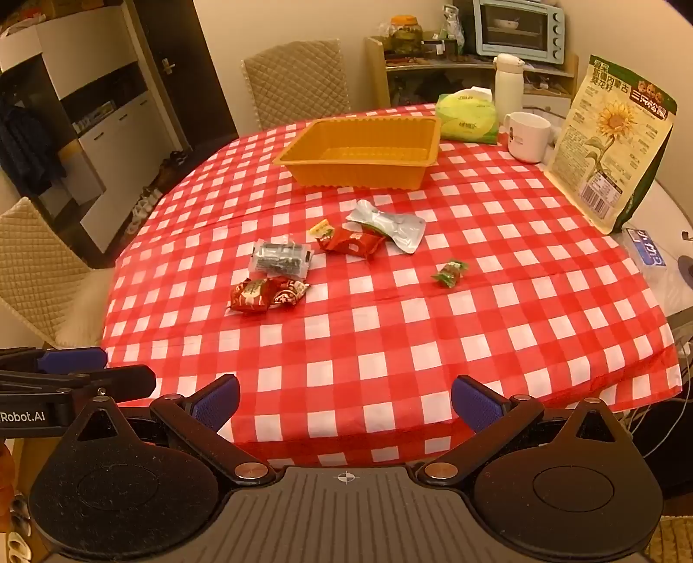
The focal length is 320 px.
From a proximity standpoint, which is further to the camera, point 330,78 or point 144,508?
point 330,78

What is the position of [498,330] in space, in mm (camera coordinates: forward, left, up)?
(321, -164, -33)

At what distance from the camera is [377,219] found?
1.419ft

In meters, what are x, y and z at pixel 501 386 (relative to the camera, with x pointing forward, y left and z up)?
(0.283, -0.152, -0.085)

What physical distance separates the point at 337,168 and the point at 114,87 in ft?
9.952

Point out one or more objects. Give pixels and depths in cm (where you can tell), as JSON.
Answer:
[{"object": "white flask", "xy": [509, 87], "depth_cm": 53.7}, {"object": "orange tray", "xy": [316, 171], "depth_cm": 51.3}, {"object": "green tissue pack", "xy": [468, 119], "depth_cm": 54.5}, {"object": "lone green candy", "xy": [451, 273], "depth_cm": 36.2}, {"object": "tall sunflower-seed bag", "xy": [611, 143]}, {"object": "silver pouch", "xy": [388, 225], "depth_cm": 42.4}]

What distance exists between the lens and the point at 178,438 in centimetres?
6.7

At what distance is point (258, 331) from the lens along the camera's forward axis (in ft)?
1.215

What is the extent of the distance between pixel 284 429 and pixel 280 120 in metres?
1.355

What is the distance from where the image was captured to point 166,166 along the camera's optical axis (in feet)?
8.381

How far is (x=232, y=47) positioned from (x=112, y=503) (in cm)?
171.6

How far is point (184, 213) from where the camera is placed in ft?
1.954

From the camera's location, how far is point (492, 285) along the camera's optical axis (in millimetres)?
351

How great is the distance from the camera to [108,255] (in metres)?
1.883

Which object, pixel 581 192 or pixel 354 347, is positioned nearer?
pixel 354 347

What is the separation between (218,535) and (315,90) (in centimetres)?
148.8

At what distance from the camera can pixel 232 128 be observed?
2880 mm

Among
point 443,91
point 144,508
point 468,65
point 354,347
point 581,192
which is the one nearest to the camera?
point 144,508
